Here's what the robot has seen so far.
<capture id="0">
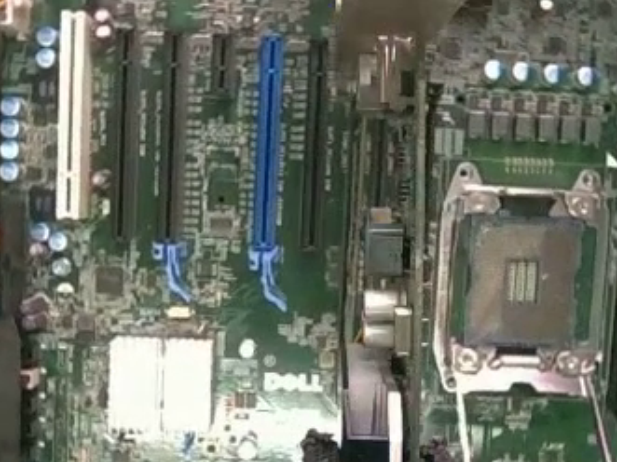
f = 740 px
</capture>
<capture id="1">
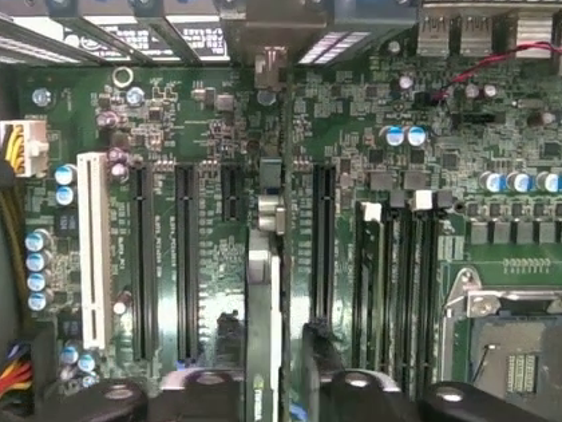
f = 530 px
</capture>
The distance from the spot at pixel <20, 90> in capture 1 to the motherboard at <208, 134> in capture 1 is 3 inches.
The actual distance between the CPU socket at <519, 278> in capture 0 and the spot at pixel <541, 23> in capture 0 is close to 4 inches.
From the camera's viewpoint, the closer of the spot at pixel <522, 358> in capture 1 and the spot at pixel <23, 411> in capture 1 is the spot at pixel <23, 411> in capture 1.
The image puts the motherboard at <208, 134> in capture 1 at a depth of 9 inches.
